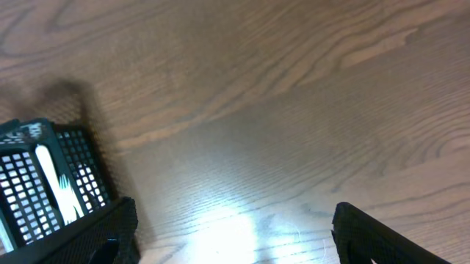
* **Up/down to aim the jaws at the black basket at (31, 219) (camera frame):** down
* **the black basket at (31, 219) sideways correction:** left 31.8 cm
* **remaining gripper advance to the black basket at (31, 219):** 20.6 cm
